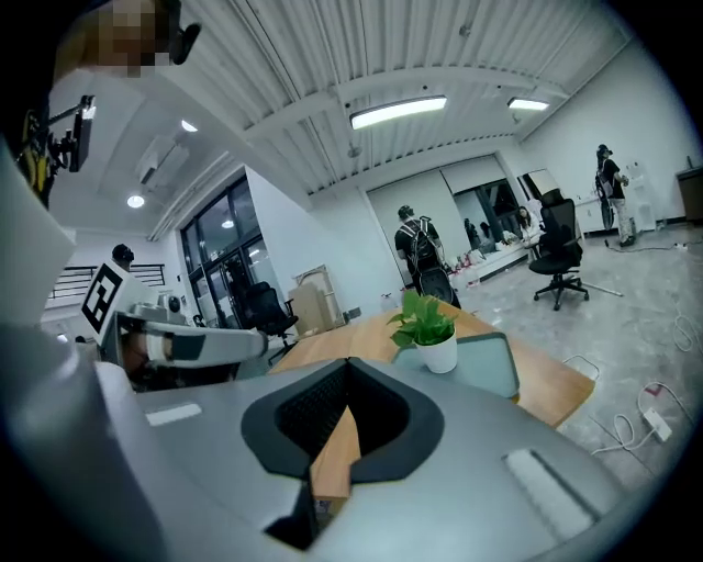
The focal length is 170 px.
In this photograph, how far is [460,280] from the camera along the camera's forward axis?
2.50 m

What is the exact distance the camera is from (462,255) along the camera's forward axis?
10.084 feet

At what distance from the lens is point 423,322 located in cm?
36.3

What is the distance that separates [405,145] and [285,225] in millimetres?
2936

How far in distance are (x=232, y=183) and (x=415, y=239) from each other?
5357mm

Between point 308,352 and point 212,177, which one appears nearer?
point 308,352

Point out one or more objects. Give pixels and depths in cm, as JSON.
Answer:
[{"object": "tray", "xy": [490, 369], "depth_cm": 28.5}, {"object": "flower", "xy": [430, 326], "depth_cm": 35.6}]

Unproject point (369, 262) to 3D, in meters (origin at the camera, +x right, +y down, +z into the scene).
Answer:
(0.393, -0.326, 3.228)

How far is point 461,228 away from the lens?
10.212 ft

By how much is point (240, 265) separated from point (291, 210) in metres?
2.15

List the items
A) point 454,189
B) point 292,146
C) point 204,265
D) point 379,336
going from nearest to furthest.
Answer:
point 379,336
point 292,146
point 454,189
point 204,265

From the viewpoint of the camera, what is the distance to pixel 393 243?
330.7 centimetres

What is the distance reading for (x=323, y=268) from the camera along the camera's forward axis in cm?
332.4

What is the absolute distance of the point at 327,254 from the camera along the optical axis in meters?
3.34

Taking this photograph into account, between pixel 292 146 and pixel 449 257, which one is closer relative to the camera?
pixel 292 146

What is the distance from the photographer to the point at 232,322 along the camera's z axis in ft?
13.75

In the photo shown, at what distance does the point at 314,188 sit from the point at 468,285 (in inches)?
133.92

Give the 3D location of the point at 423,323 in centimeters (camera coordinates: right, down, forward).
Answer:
(17.3, 10.3, 36.3)
